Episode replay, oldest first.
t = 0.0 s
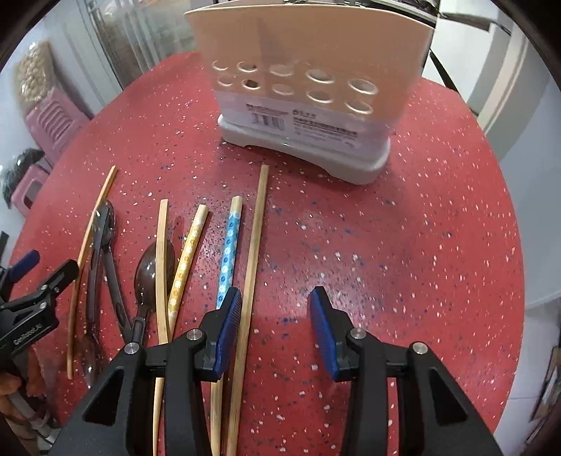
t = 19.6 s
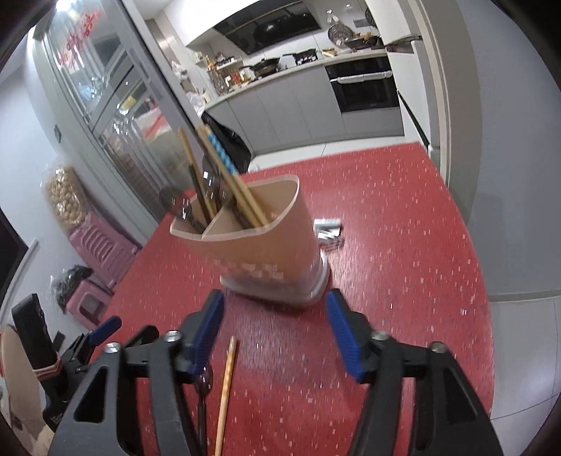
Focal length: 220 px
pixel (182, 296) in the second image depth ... 13.6 inches
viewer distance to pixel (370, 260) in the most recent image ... 10.0 inches
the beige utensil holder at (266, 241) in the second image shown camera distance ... 6.8 inches
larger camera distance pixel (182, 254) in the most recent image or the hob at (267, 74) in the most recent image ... the hob at (267, 74) in the most recent image
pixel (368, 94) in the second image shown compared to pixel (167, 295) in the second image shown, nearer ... pixel (167, 295) in the second image shown
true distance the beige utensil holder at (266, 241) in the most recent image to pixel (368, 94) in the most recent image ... 69.5 inches
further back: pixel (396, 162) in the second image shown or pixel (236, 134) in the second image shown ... pixel (236, 134) in the second image shown
